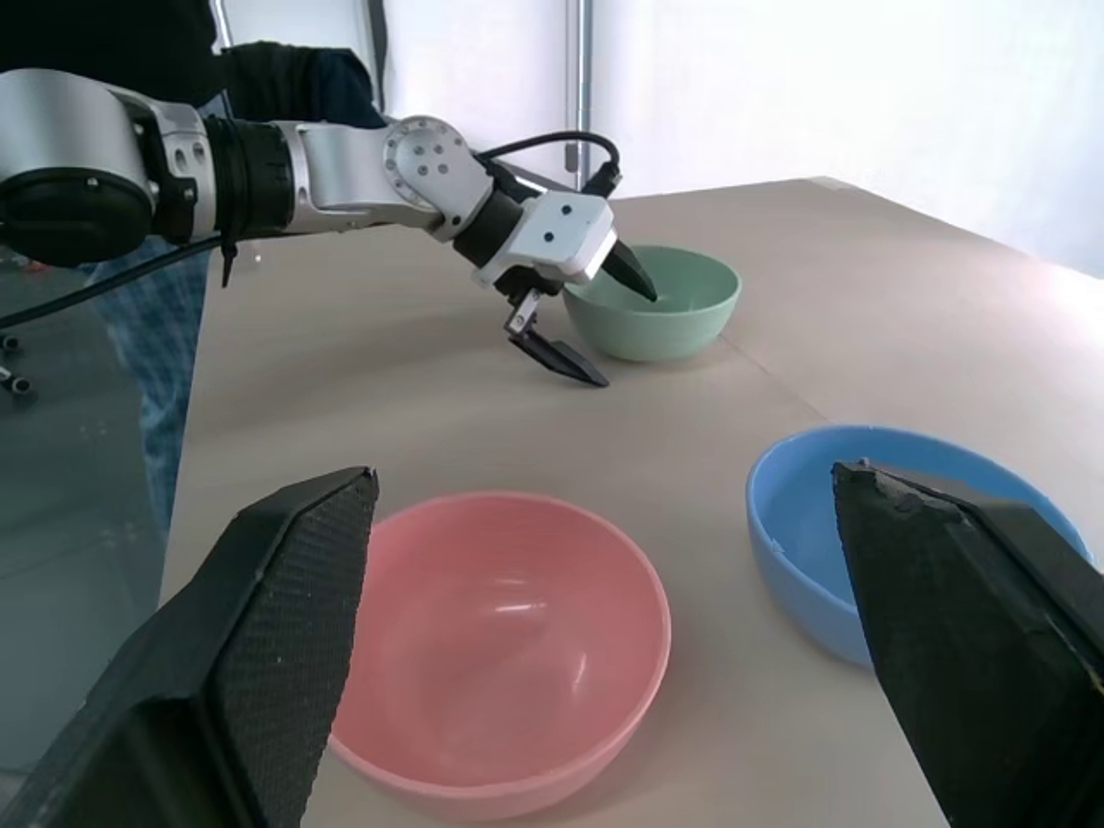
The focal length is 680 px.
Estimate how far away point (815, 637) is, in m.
0.29
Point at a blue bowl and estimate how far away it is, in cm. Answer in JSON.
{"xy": [790, 578], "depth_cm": 27.3}
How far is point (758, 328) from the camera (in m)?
0.55
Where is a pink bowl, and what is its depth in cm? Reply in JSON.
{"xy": [511, 651], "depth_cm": 29.2}
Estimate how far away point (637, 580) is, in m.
0.28
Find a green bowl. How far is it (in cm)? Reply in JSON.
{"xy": [633, 328], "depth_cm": 46.6}
